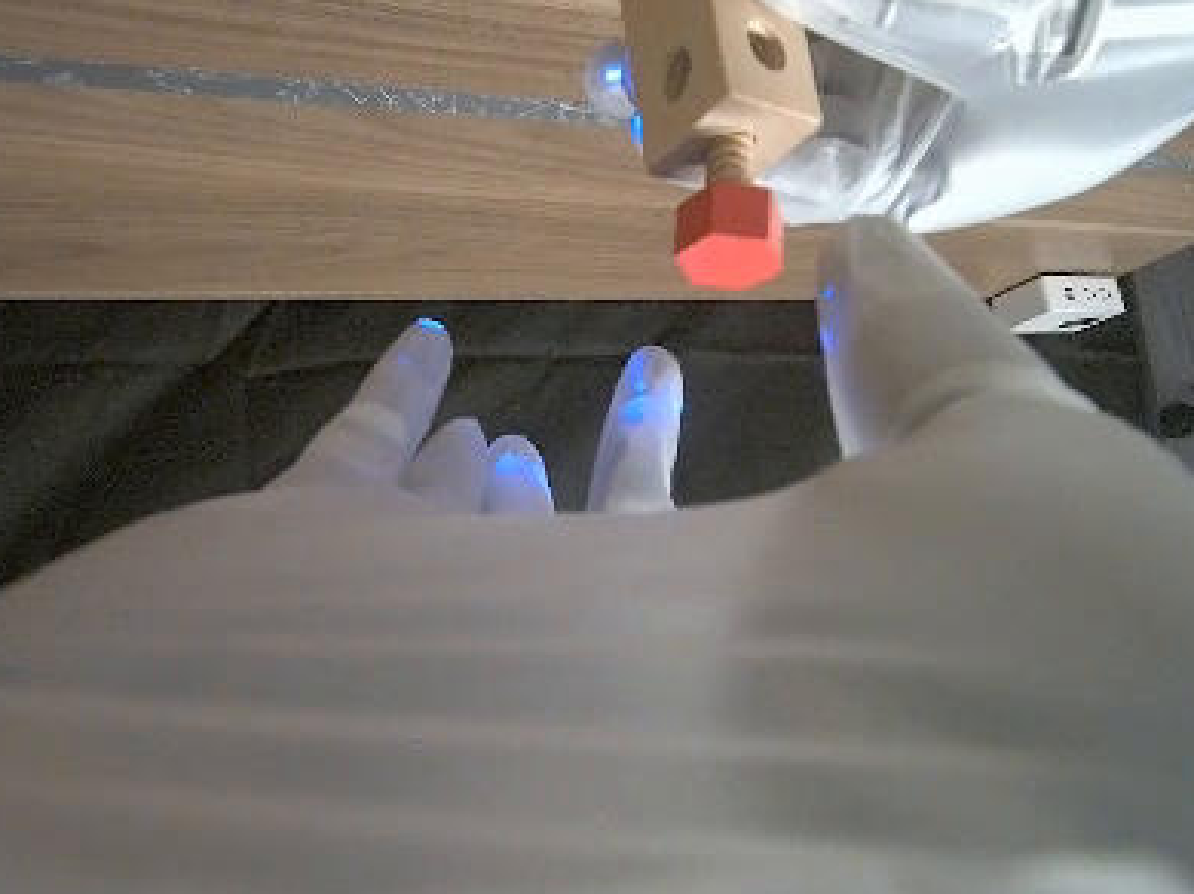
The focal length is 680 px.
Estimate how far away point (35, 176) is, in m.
0.393
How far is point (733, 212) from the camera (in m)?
0.160
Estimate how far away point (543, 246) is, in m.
0.571
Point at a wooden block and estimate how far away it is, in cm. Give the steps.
Pixel: (724, 68)
Edge pixels: (626, 35), (774, 13)
Size in pixels = sqrt((774 - 626)**2 + (35 - 13)**2) = 150 px
Physical size ~ 3.7 cm
Distance from the camera = focal length * physical size / size in pixels = 680 * 3.7 / 150 = 16.8 cm
